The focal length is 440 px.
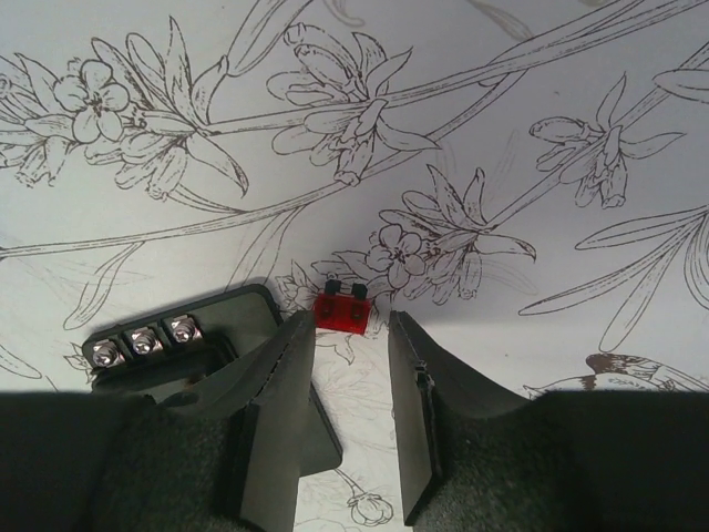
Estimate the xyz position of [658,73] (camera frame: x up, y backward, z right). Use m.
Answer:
(0.056, -0.125, 0.087)

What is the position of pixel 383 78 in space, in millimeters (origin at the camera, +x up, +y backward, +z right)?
(54, -124, 7)

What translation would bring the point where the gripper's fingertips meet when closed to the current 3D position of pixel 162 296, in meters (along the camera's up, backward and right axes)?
(0.008, 0.000, -0.062)

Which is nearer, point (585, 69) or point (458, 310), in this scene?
point (585, 69)

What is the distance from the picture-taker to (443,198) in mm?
138

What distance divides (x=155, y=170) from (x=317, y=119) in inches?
2.05

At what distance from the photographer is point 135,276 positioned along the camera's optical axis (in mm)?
146

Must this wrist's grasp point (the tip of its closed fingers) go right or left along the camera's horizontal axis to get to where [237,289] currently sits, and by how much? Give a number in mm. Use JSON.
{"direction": "left", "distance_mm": 35}

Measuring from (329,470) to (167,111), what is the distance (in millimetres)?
149

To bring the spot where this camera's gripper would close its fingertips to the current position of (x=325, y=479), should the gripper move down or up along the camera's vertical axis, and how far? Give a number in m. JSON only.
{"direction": "down", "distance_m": 0.072}

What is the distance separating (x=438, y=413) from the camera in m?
0.069

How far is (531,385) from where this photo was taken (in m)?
0.168

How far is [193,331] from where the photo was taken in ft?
0.483

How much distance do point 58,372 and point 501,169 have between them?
6.82 inches

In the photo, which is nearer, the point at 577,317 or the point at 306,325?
the point at 306,325

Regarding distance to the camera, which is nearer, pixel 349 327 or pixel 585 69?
pixel 585 69

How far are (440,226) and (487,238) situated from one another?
0.017 meters

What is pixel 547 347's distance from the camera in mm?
161

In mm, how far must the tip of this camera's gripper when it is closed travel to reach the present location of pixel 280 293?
23

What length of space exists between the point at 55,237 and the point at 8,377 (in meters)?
0.064

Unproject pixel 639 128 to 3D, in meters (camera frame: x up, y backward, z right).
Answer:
(0.043, -0.130, 0.085)

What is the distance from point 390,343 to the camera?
0.459ft

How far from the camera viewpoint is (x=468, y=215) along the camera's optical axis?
0.140 m

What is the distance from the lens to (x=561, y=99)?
127 mm

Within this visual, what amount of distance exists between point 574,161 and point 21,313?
0.630ft
